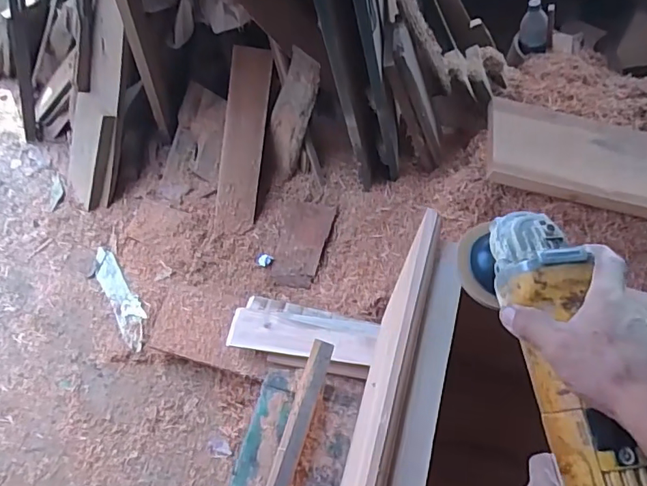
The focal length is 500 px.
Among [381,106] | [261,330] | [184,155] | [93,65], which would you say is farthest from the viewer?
[184,155]

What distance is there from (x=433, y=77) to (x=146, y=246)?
0.92m

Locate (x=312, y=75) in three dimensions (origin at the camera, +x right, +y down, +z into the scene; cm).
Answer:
(-2.6, -42.0, 124.0)

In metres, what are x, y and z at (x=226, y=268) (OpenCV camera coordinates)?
(-0.279, 0.074, 1.432)

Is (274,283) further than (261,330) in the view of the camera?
Yes

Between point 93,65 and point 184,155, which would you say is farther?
point 184,155

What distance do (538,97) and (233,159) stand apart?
2.810 ft

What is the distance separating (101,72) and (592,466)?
4.509 ft

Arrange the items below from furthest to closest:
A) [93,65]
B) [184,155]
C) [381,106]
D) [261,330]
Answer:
1. [184,155]
2. [93,65]
3. [261,330]
4. [381,106]

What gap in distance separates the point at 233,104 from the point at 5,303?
2.753ft

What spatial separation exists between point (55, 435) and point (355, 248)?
35.36 inches

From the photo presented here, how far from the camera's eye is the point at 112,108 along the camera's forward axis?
1.30 metres

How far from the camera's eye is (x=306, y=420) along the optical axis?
805 millimetres

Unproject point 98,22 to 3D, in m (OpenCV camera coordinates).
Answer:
(-0.571, -0.559, 1.258)

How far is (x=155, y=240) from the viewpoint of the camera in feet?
4.71

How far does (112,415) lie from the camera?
1273 millimetres

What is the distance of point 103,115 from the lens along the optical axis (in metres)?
1.31

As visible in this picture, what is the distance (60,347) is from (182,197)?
521 millimetres

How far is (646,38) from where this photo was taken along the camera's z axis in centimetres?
186.9

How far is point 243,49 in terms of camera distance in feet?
4.41

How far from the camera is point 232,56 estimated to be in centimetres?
138.1

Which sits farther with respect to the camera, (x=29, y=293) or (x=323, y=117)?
(x=323, y=117)

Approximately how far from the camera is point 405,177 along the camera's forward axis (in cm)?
132.5
